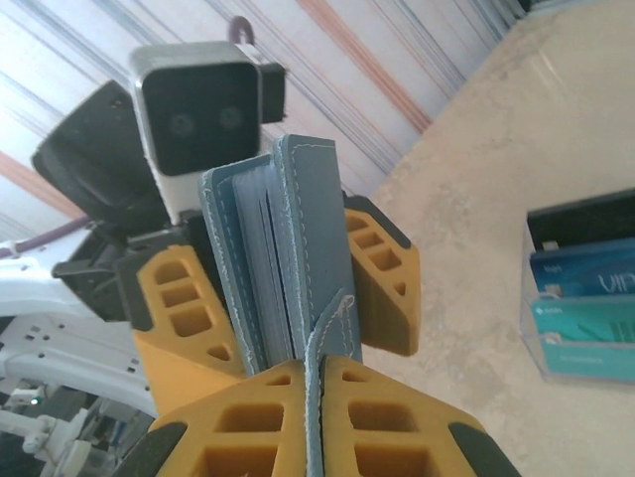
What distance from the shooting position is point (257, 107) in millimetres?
153

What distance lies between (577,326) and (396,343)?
221 millimetres

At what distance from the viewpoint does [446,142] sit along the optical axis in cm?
63.5

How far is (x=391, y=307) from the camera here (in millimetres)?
128

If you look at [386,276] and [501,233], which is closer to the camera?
[386,276]

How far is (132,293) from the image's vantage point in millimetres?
121

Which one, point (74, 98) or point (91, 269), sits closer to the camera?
point (91, 269)

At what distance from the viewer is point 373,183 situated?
78.4 centimetres

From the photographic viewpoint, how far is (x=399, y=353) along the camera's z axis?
0.131 metres

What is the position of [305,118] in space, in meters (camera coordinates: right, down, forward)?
(-0.018, -0.213, 0.712)

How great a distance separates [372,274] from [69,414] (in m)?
1.494

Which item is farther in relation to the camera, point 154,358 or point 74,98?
point 74,98

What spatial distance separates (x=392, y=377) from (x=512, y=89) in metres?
0.455

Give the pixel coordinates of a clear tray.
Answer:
(528, 333)

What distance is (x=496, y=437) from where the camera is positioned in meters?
0.315

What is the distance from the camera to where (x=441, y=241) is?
1.650ft

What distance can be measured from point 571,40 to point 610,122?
0.208 m

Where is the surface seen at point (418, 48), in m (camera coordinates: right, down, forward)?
(0.192, -0.349, 0.723)
